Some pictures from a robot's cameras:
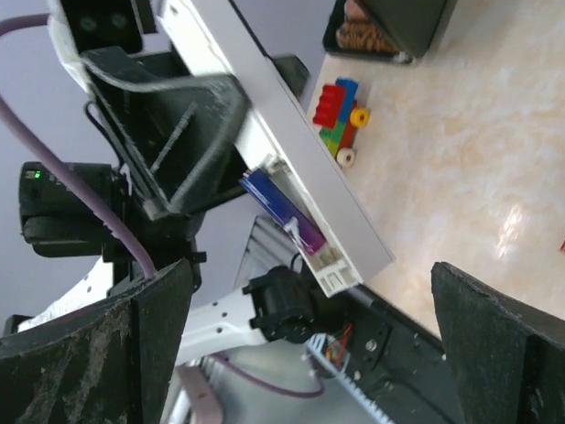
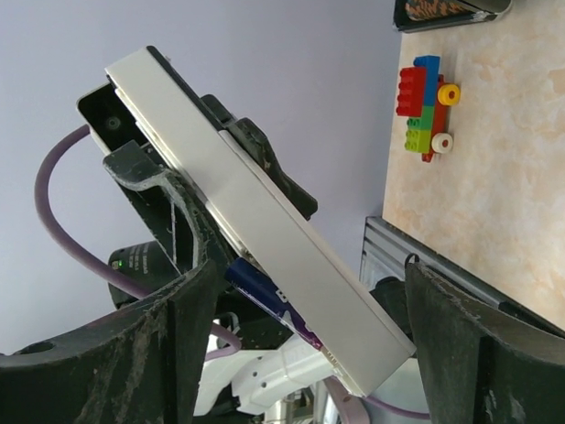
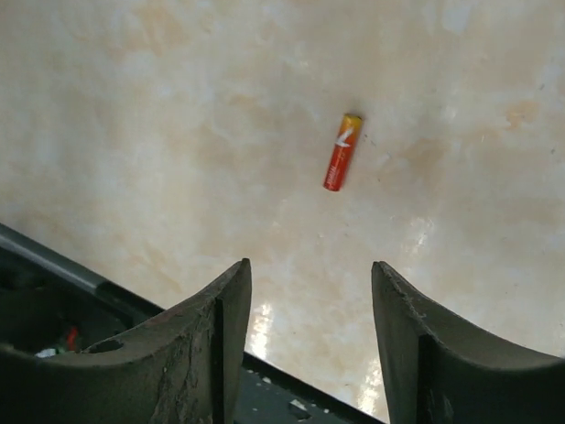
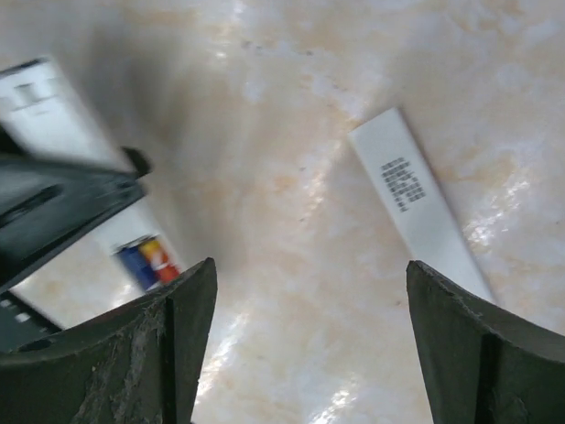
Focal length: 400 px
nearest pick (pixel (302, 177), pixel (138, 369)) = pixel (138, 369)
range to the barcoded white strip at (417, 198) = 21 cm
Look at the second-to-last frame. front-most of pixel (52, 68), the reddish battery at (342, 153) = the reddish battery at (342, 153)
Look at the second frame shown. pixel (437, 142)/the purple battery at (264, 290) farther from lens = pixel (437, 142)
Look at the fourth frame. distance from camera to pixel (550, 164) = 18 cm
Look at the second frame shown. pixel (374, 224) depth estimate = 75 cm
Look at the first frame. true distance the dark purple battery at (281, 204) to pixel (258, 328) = 34 cm
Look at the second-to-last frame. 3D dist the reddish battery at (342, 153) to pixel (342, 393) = 17 cm
